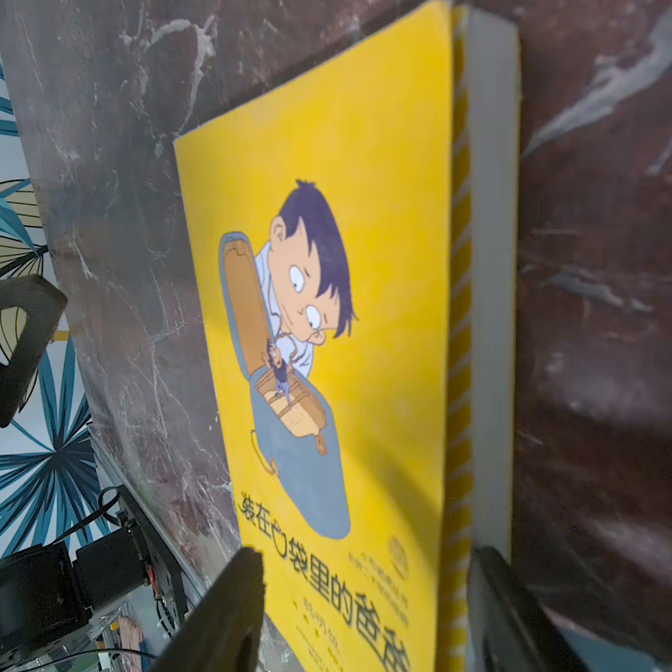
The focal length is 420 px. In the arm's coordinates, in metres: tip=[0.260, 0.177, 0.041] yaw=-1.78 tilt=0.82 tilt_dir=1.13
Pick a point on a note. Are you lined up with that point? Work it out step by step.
Note: at (610, 664)
Spot straight below the gripper: (400, 539)
Error right in the picture ≈ 0.043 m
Error up in the picture ≈ -0.019 m
Picture right, in the arm's axes = (cos(yaw), sin(yaw)) = (cos(-1.78), sin(-1.78)) = (-0.208, -0.978)
Picture up, in the arm's axes = (-sin(yaw), cos(yaw)) = (0.978, -0.208)
Move = error right * picture right + error up * picture up = 0.043 * (-0.208, -0.978) + (-0.019) * (0.978, -0.208) = (-0.028, -0.038) m
New position = tip + move = (0.260, 0.177) + (-0.028, -0.038) = (0.232, 0.139) m
Length of the move = sqrt((-0.028)^2 + (-0.038)^2) = 0.047 m
Lined up (within 0.02 m)? 0.047 >= 0.02, so no
